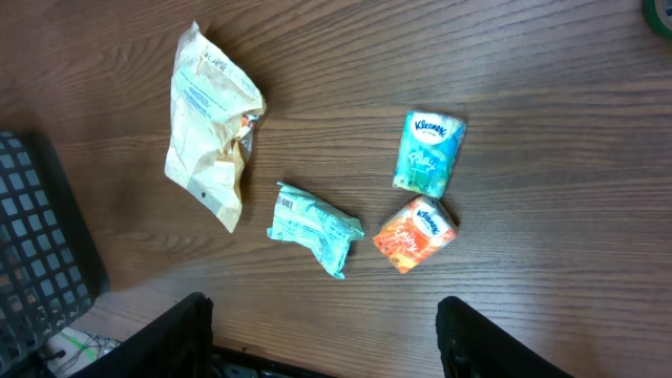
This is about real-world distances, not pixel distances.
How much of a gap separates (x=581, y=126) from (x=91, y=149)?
2.206 feet

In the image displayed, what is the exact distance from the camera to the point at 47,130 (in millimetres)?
604

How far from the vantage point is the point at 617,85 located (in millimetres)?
260

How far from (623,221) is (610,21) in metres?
0.160

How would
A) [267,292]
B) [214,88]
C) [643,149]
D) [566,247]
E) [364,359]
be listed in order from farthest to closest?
1. [267,292]
2. [364,359]
3. [214,88]
4. [566,247]
5. [643,149]

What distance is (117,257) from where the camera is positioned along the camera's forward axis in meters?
0.632

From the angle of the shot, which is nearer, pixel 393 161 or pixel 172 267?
pixel 393 161

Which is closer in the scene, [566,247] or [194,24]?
[566,247]

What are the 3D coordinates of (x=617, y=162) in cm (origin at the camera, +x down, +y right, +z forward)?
(-2.1, 23.1, 27.4)

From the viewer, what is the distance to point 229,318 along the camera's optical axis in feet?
1.789

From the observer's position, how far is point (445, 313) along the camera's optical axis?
0.089 m

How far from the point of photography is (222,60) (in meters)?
0.352

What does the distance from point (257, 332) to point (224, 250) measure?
0.461ft

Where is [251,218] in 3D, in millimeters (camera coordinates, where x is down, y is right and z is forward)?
(42, -110, 460)

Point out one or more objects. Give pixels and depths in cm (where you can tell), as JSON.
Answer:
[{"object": "teal packet", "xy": [316, 228], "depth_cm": 39.0}, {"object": "grey mesh basket", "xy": [42, 252]}, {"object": "crumpled beige pouch", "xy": [211, 126], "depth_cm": 36.7}, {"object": "orange Kleenex pack", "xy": [417, 233], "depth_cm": 33.8}, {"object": "teal Kleenex pack", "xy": [429, 153], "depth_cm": 30.9}]

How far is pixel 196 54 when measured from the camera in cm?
35.2

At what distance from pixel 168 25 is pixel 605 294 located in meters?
0.556

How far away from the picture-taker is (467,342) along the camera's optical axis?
0.246ft
